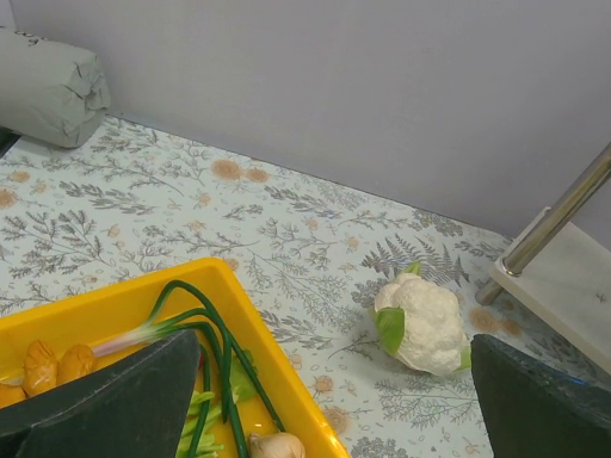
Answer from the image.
Prompt: Should a helper move the yellow tray seen at [91, 319] left or right, as seen here, to put it in line with the gripper?
A: left
B: right
Response: B

Prompt: Assess: does a 20 cm forward motion of the gripper take the fingertips past the yellow tray seen at [91, 319]?
A: Yes
B: No
Response: A

